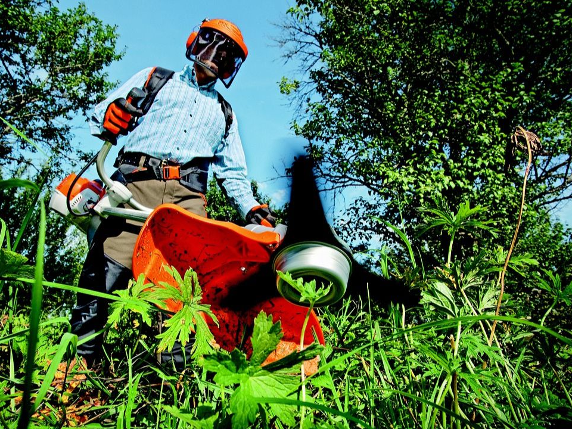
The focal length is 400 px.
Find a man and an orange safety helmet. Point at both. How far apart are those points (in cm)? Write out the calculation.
Man: at (168, 162), depth ≈ 187.4 cm
Orange safety helmet: at (217, 48), depth ≈ 207.9 cm
Offset in the image plane ≈ 65.3 cm
Depth offset = 207.9 - 187.4 = 20.5 cm
Total distance = √(offset in the image plane² + depth offset²) = √(65.3² + 20.5²) = 68.4 cm
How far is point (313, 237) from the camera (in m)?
1.004
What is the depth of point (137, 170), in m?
1.814
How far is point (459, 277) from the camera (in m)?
1.004
